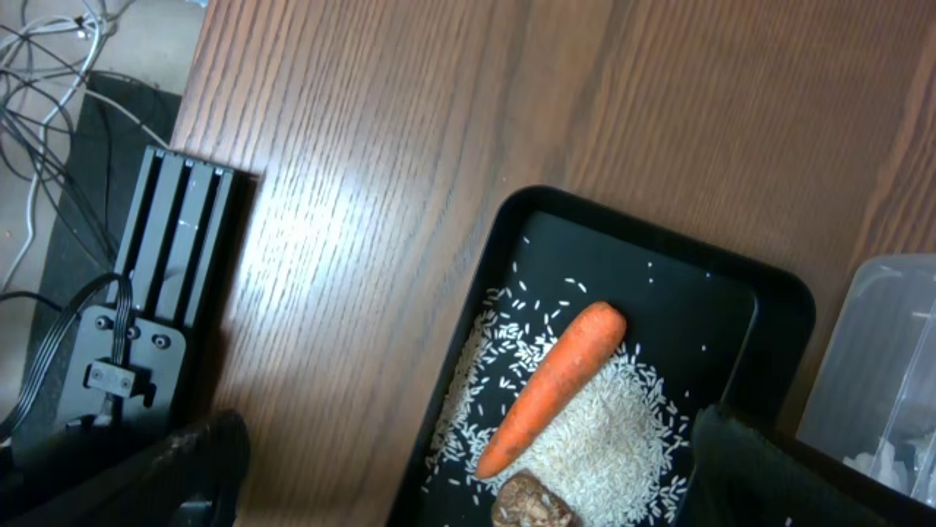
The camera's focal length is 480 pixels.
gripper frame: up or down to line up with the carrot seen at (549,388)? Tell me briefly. It's down in the gripper's frame.
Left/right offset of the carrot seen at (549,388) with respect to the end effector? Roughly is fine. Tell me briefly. About 2 in right.
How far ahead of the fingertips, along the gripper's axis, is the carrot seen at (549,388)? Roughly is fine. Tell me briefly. The carrot seen at (549,388): 6 in.
